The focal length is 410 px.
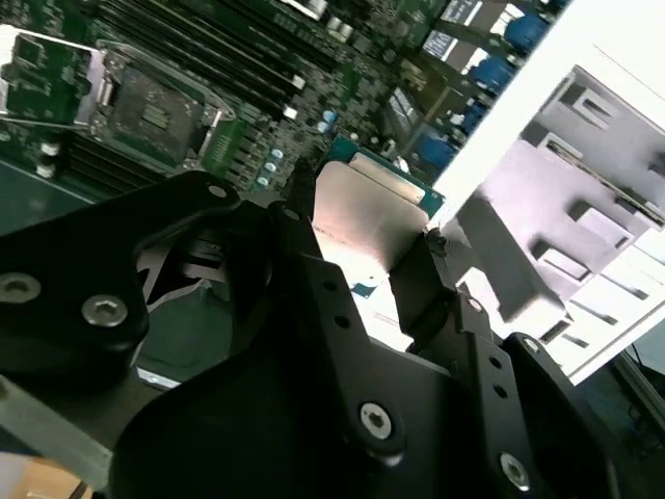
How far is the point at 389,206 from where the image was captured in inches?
5.62

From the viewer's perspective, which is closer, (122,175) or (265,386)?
(265,386)

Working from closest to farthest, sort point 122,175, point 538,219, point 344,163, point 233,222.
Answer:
point 233,222
point 344,163
point 122,175
point 538,219

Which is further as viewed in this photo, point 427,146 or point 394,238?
point 427,146

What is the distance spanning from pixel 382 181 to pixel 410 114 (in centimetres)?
10.7

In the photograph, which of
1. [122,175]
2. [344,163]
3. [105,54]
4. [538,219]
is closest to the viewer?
[344,163]

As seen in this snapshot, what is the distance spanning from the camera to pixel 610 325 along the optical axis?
44.5cm

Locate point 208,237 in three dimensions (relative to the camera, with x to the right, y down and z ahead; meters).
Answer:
(-0.030, -0.002, 0.102)

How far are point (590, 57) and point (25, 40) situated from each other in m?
0.405

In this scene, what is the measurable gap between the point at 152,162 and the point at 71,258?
0.284m

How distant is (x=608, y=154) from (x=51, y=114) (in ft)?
1.447

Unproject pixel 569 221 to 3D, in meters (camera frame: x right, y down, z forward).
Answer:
(0.216, -0.023, 0.369)

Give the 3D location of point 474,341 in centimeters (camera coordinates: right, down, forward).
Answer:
(3.4, 2.2, 9.6)

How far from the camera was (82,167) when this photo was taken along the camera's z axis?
1.076ft

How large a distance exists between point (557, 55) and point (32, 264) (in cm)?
17.0

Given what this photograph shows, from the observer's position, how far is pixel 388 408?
6.5 cm

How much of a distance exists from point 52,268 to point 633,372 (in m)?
1.478

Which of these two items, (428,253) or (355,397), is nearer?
(355,397)

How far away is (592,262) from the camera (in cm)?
39.1

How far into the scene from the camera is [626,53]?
0.993 ft

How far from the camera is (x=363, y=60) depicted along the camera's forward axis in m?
0.288

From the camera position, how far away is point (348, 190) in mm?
141

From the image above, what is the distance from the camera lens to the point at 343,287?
87 mm
